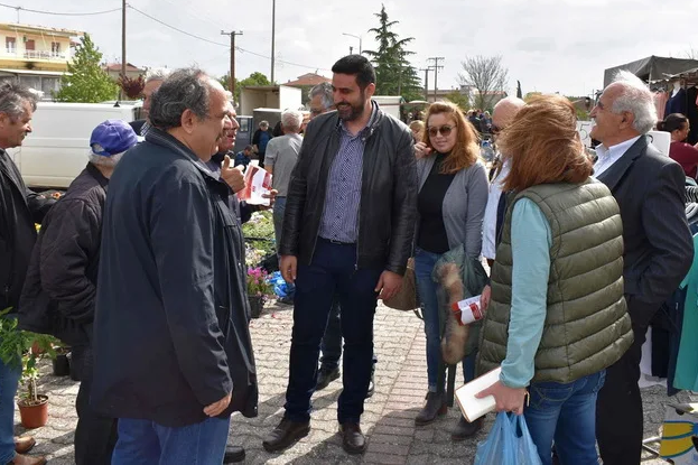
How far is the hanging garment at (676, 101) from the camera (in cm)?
1054.3
